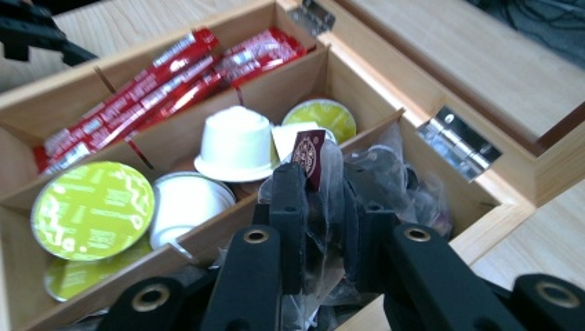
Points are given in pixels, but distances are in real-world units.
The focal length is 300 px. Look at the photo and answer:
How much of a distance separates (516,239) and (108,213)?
0.254m

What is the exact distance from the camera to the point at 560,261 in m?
0.197

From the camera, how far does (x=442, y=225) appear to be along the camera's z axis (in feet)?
0.534

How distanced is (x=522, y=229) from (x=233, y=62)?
0.238 metres

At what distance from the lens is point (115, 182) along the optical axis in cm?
15.8

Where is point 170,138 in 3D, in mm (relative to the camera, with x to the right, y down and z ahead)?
(-73, -16, 180)

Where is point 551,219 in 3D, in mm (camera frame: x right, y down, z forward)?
(184, 39, 211)

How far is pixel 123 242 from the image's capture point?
5.73 inches

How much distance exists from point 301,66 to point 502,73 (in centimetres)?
21.7

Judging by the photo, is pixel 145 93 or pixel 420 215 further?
pixel 145 93

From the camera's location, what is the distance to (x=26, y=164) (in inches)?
7.56

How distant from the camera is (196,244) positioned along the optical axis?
0.467 ft

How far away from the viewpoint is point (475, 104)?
15.1cm

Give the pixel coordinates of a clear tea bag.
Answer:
(331, 171)

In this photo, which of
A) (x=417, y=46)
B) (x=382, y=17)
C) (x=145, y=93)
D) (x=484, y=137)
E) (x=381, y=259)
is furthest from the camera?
(x=382, y=17)

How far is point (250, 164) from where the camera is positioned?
0.551ft

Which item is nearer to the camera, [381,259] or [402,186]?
[381,259]

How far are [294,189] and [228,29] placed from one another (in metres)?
0.184
